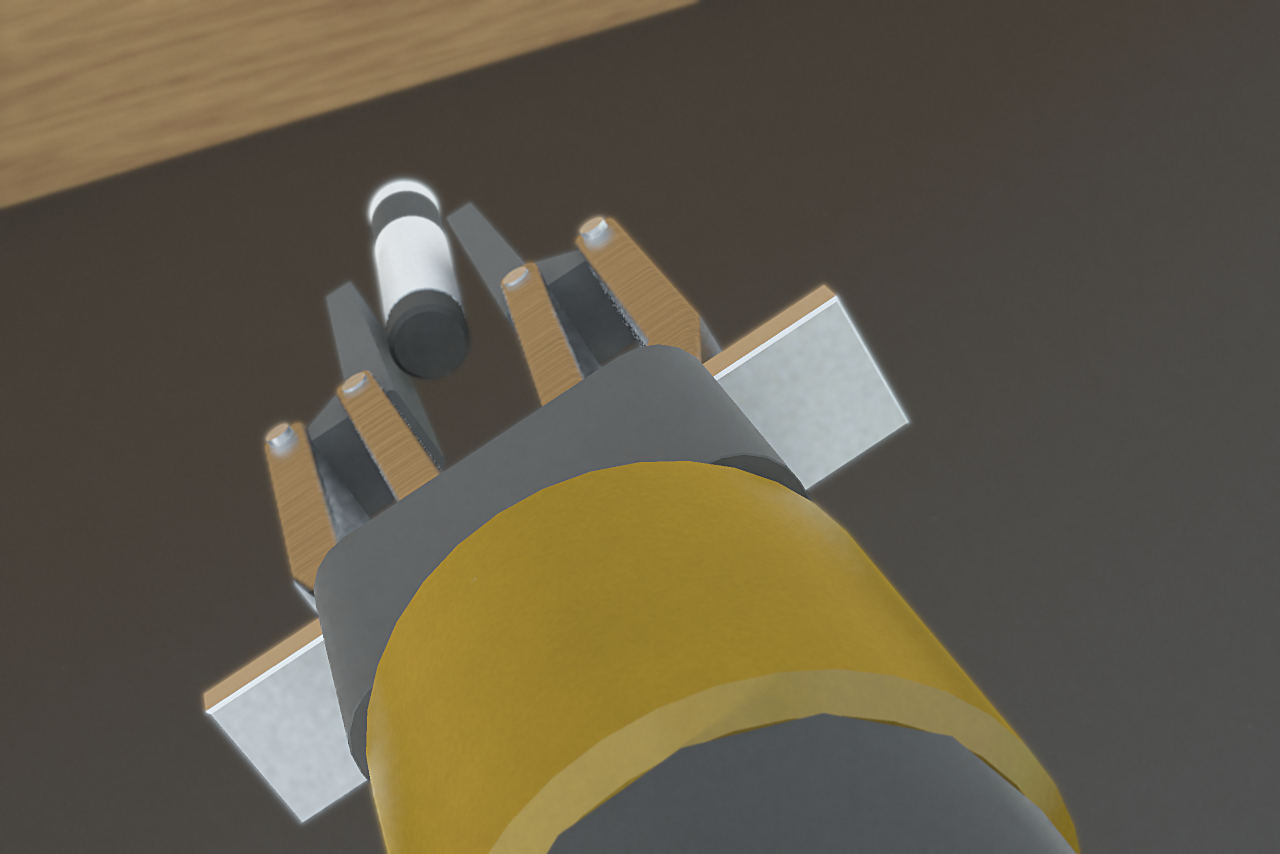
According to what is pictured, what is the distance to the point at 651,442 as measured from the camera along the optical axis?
23.7 cm

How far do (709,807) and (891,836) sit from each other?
16 mm

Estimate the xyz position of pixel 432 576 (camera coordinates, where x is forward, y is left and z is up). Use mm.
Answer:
(219, 23, -16)

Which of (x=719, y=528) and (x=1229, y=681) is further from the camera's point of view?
(x=1229, y=681)

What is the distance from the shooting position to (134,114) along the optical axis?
7.879ft

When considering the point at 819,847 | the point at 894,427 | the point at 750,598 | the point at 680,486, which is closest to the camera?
the point at 819,847

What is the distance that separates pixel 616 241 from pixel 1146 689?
144.1 centimetres

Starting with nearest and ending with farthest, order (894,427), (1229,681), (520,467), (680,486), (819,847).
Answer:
(819,847) → (680,486) → (520,467) → (894,427) → (1229,681)

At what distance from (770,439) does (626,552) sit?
0.073 meters

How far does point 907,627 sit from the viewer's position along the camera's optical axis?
0.197 meters

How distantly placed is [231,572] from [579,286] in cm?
155.5

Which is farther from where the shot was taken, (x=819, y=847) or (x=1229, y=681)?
(x=1229, y=681)

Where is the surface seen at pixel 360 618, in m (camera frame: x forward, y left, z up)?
(0.240, 0.033, -0.023)

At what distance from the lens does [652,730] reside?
17.4 centimetres

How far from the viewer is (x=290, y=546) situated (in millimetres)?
294

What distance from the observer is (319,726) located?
26.9cm

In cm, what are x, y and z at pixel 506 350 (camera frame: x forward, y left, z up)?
(210.2, 14.0, 8.0)

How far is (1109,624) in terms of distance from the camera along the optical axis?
5.707ft

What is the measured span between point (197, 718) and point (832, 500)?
613 mm

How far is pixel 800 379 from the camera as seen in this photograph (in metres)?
0.268

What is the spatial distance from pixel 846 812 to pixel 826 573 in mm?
42

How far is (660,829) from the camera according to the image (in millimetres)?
166
